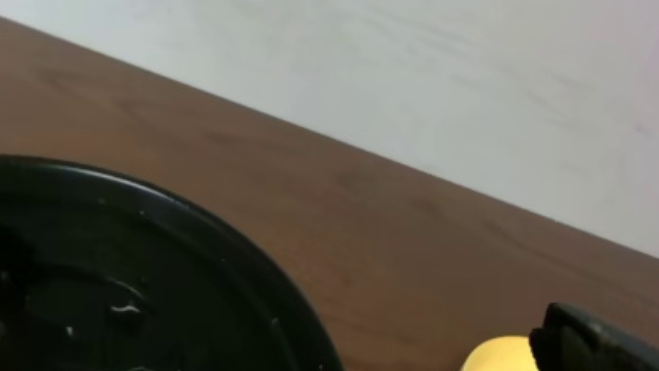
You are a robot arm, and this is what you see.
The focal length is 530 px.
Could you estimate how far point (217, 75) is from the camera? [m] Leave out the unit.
0.599
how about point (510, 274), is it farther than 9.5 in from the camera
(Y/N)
Y.
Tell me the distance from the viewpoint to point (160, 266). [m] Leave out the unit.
0.346
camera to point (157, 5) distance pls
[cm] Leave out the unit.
56.6
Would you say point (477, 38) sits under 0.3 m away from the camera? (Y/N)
N.
